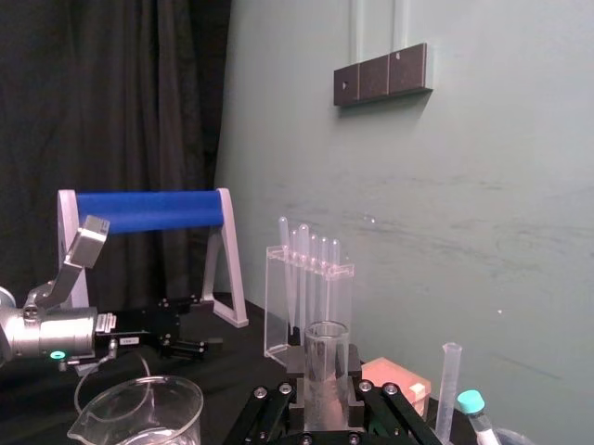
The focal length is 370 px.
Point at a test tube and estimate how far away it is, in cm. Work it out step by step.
Position in the image: (335, 412)
Edges: (304, 375), (347, 376)
Span in pixels = √((347 - 304)² + (376 - 375)²) = 43 px
Actual span ≈ 1.7 cm
Depth = focal length × actual span / span in pixels = 370 × 1.7 / 43 = 14.6 cm
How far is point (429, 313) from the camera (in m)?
0.802
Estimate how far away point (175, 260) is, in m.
1.004
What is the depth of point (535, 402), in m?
0.646
